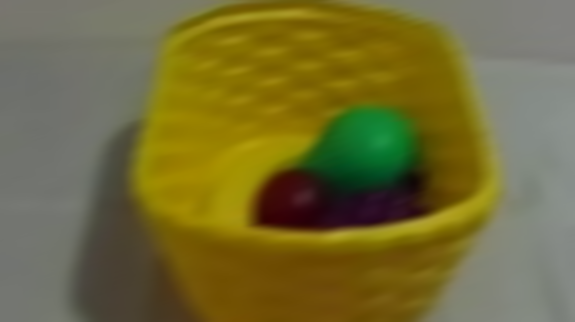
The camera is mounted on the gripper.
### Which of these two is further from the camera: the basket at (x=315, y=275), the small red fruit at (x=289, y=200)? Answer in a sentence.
Depth comparison of the basket at (x=315, y=275) and the small red fruit at (x=289, y=200): the farther is the small red fruit.

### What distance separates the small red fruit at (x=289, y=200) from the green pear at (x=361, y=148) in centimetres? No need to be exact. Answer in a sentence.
The straight-line distance between the small red fruit at (x=289, y=200) and the green pear at (x=361, y=148) is 6 cm.

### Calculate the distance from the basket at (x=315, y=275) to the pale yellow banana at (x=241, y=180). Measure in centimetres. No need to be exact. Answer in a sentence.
As the crow flies, the basket at (x=315, y=275) to the pale yellow banana at (x=241, y=180) is 18 cm.

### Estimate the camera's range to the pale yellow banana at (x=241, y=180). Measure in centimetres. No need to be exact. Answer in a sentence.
The camera depth at the pale yellow banana at (x=241, y=180) is 55 cm.

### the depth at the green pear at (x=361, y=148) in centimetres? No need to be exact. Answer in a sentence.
The distance between the camera and the green pear at (x=361, y=148) comes out to 50 cm.

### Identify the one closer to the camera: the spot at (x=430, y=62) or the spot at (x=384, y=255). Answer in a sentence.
Of the spot at (x=430, y=62) and the spot at (x=384, y=255), the lower depth value goes to the spot at (x=384, y=255).

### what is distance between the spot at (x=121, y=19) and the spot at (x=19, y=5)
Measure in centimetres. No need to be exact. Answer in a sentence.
From the spot at (x=121, y=19) to the spot at (x=19, y=5) it is 10 cm.

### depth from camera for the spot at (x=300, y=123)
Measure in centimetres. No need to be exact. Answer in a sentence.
In this image, the depth of the spot at (x=300, y=123) is roughly 58 cm.

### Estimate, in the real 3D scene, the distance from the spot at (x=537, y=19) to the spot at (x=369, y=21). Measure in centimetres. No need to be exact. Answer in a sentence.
A straight line from the spot at (x=537, y=19) to the spot at (x=369, y=21) would be 22 cm long.

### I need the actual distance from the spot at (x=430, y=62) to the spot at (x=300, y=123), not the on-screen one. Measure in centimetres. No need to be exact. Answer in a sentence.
The spot at (x=430, y=62) and the spot at (x=300, y=123) are 11 cm apart.

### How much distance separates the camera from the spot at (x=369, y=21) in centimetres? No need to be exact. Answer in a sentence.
From the lens, the spot at (x=369, y=21) is about 55 cm away.

